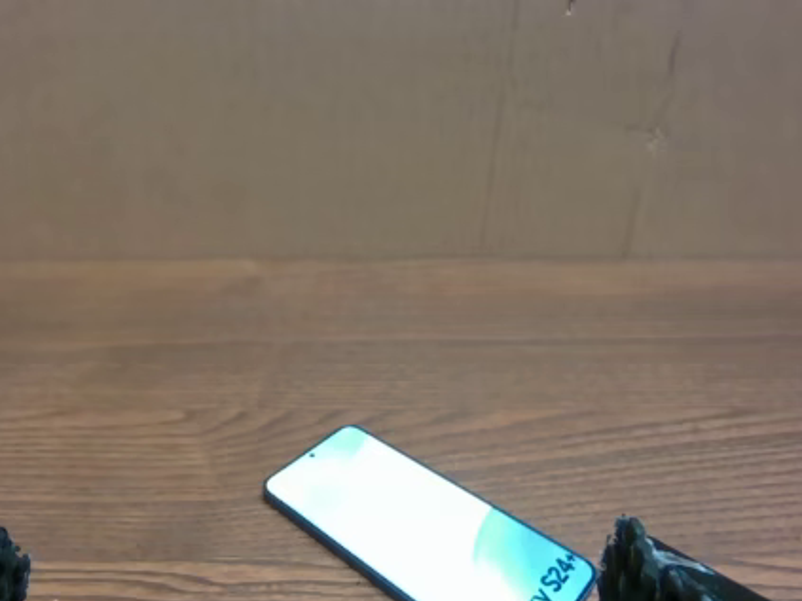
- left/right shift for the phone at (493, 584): 7.9 centimeters right
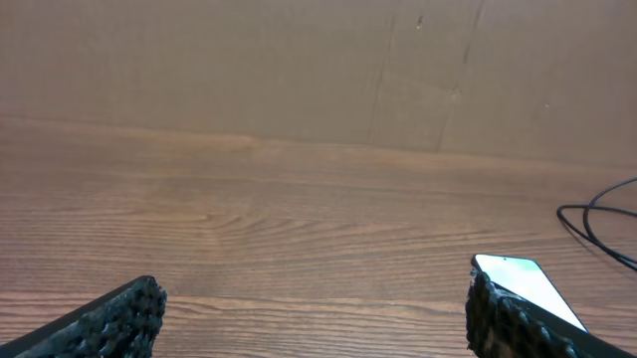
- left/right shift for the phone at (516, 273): 21.7 centimeters right
